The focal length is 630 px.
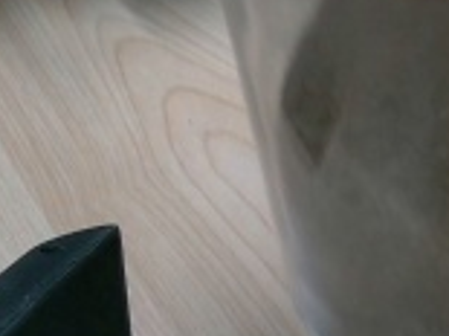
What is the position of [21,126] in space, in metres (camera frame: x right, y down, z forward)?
(-0.048, -0.010, 0.165)

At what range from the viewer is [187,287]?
126 millimetres

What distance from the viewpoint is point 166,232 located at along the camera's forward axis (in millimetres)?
135

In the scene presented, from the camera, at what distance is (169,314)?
12.4 centimetres

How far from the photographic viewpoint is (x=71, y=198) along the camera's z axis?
5.80 inches

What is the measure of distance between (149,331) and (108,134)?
0.172ft

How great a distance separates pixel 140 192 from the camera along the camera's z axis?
144mm

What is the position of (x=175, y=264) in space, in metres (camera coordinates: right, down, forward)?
(-0.009, 0.020, 0.130)

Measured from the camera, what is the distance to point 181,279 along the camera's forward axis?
12.8 centimetres

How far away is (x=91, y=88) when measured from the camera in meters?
0.167

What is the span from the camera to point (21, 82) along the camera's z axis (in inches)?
6.85

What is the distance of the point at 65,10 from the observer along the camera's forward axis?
0.615 ft

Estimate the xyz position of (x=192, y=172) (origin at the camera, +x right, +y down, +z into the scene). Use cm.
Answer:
(-0.6, 0.1, 14.3)
